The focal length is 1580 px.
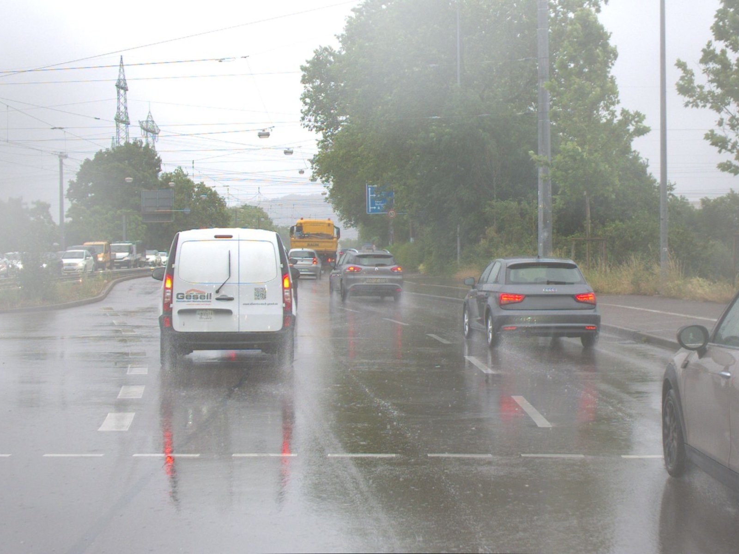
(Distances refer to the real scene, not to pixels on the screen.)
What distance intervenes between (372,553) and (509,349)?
1527cm

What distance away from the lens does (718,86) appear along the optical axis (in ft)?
121

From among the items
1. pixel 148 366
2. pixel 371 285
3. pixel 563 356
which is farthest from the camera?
pixel 371 285

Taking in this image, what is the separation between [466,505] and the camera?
963cm

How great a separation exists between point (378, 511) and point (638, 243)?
164 feet

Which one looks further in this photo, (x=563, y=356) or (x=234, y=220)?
(x=563, y=356)

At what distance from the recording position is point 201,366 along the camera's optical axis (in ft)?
64.5

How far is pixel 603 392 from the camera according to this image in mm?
23156

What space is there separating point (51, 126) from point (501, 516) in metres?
27.6

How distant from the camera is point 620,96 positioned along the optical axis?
49349 mm

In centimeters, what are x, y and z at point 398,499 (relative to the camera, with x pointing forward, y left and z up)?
(986, -18, -138)

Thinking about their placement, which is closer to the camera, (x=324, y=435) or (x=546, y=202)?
(x=324, y=435)

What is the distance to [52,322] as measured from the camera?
38.6 m

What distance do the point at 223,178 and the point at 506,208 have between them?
130 feet

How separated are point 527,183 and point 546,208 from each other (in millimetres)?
6259

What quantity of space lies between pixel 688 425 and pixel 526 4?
59.3 m

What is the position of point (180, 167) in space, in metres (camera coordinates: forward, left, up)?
(19.63, 2.34, 1.35)

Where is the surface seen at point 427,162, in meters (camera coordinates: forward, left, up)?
(64.71, -2.39, 4.64)

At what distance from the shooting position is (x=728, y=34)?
37.4 metres

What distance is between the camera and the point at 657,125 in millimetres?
48613

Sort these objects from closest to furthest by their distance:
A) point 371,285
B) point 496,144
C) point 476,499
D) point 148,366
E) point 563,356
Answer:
point 476,499 < point 148,366 < point 563,356 < point 371,285 < point 496,144

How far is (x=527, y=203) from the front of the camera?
58.2 meters

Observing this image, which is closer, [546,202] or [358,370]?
[358,370]
